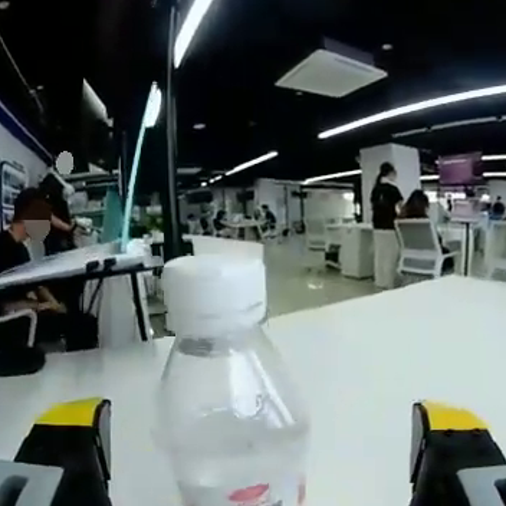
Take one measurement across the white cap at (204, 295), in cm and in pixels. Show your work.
Actual size ≈ 3.0 cm
Opposite edges: (164, 295), (265, 295)
Apparent size = 265 − 164 = 101 px
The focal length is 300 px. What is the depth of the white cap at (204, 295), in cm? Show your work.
Distance = focal length × actual size / apparent size = 300 × 3.0 / 101 = 8.9 cm
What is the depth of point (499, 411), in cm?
21.0
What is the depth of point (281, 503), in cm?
8.9
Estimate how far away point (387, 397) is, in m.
0.28
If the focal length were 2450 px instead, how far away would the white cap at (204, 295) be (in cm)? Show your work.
Distance = focal length × actual size / apparent size = 2450 × 3.0 / 101 = 72.8 cm
